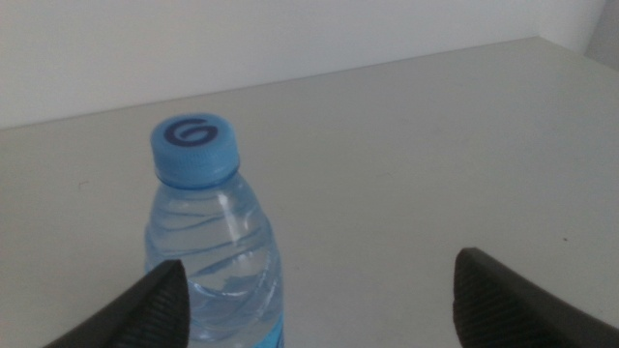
[request] Planning a pinch grasp on the blue cap: how wide is it, in cm? Number only.
[reply] 2.8
[request] What depth does the camera see the blue cap at, in cm? Number only.
[reply] 15.5
